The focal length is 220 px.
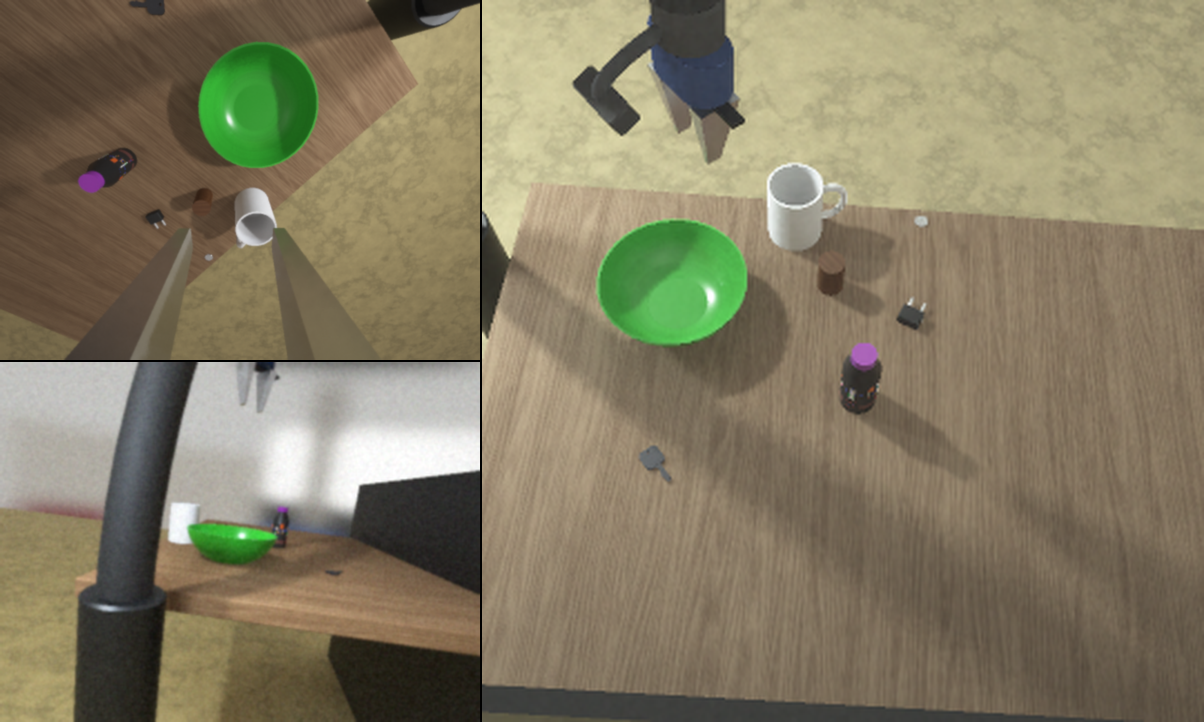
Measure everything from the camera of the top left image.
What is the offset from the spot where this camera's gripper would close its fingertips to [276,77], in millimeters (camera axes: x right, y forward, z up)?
(68, 251, 207)

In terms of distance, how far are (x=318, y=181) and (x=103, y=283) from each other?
1.022 metres

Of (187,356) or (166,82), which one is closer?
(166,82)

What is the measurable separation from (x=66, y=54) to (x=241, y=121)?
0.308 metres

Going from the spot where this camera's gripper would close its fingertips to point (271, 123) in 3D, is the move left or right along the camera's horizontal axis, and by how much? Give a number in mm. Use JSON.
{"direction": "right", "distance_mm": 64}

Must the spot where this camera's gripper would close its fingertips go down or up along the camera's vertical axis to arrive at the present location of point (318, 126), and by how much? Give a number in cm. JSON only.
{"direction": "up", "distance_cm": 13.6}

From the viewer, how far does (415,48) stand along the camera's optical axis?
933 millimetres

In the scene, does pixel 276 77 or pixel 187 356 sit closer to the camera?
pixel 276 77

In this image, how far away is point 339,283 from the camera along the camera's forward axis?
147.9 centimetres

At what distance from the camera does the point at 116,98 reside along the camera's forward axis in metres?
0.386

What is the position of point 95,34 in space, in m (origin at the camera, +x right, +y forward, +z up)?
(-0.233, 0.348, 0.234)

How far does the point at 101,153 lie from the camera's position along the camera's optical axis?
425 mm

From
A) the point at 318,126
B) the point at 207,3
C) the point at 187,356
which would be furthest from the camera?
the point at 187,356

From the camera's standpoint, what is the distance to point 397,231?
1320mm

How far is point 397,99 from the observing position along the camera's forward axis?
40.6 cm

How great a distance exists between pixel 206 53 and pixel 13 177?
459 millimetres

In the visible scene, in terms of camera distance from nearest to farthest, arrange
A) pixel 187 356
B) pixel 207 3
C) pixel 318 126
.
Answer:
1. pixel 207 3
2. pixel 318 126
3. pixel 187 356

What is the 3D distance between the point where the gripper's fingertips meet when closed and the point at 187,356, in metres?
2.175

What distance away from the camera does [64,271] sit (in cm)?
53.8

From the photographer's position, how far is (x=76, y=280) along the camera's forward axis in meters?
0.552

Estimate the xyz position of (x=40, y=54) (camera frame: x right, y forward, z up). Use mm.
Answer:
(-329, 356, 206)

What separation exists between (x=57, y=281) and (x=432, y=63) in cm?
158.2

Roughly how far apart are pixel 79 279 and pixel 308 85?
0.689m

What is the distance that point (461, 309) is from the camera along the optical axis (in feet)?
5.379

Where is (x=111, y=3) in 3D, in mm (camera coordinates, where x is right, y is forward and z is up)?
(-197, 333, 271)

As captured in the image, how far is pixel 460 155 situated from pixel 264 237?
1.343 metres
